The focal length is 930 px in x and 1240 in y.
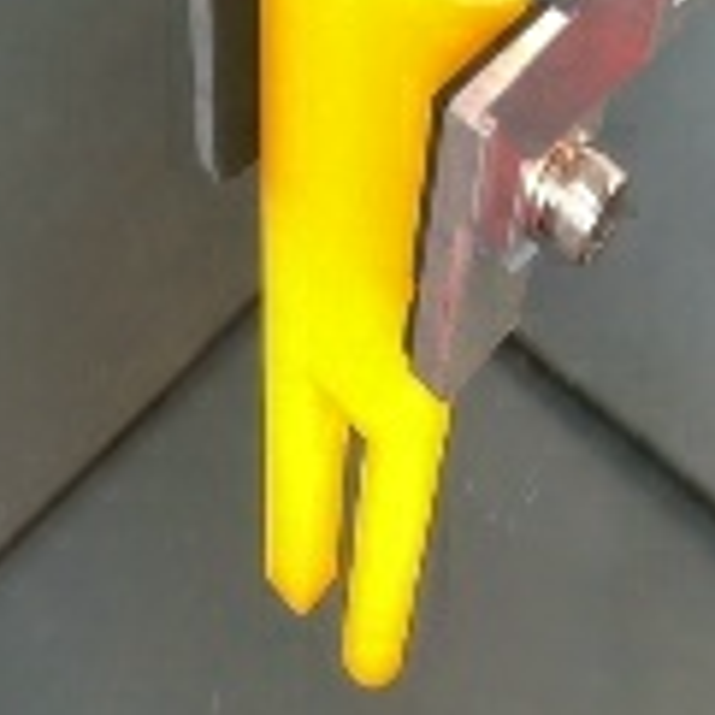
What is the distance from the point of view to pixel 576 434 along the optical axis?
0.39 metres

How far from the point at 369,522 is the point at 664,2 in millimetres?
112

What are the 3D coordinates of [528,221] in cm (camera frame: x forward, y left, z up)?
(11.5, -2.1, 1.2)

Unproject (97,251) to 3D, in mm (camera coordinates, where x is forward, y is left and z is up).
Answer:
(359, 102, 31)

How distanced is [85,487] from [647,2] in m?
0.30

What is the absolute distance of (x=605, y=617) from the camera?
350mm

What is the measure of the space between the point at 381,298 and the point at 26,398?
9.02 inches

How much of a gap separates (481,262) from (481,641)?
0.791 ft

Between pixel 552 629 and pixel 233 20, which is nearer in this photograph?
pixel 233 20

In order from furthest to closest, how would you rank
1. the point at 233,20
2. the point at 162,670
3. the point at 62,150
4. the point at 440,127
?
the point at 62,150
the point at 162,670
the point at 233,20
the point at 440,127

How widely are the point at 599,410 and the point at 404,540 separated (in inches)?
8.76

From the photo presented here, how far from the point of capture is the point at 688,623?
351 mm

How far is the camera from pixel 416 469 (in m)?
0.18

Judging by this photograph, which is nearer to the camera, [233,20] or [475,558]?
[233,20]

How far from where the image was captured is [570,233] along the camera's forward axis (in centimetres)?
11.2

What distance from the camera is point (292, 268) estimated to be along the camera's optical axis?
6.58 inches

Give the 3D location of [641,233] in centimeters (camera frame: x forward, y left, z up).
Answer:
(38.2, -11.3, 3.7)

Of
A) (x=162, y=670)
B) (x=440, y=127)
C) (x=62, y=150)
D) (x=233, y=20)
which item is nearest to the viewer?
(x=440, y=127)

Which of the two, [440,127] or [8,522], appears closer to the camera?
[440,127]

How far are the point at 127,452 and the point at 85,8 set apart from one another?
0.431 ft

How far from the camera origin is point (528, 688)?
333 millimetres

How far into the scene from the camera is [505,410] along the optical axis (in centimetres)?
39.3

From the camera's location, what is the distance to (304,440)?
0.20m
